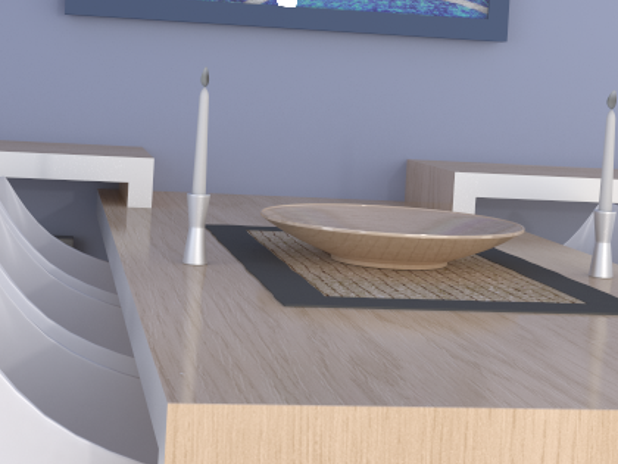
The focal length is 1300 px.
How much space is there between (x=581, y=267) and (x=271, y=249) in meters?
0.61

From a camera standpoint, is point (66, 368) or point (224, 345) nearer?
point (224, 345)

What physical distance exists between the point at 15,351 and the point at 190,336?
0.35 meters

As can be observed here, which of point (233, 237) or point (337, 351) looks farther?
point (233, 237)

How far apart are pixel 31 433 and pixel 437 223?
1.32 m

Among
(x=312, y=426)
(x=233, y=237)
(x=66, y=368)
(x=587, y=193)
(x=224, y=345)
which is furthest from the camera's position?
(x=587, y=193)

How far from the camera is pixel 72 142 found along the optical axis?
359 centimetres

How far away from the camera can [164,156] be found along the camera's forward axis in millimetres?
3643

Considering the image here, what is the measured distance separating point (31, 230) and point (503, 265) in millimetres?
1135

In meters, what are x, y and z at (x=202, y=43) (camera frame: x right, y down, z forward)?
(-0.30, -0.53, 3.62)

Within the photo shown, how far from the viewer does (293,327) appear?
1.78 metres

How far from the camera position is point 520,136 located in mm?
3835

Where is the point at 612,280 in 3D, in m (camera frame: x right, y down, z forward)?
(0.56, 0.09, 2.42)

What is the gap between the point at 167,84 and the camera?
3.62 metres

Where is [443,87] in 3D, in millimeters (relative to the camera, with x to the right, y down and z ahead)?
(390, -418, 3771)

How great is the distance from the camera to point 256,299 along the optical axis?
1982 mm

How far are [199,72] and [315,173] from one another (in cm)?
44

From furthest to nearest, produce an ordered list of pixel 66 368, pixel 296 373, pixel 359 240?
pixel 359 240, pixel 66 368, pixel 296 373

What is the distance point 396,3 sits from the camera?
143 inches

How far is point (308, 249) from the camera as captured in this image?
102 inches

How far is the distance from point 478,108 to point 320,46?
505 mm

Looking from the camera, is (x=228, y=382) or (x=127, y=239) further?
(x=127, y=239)

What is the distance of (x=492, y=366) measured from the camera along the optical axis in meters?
1.62
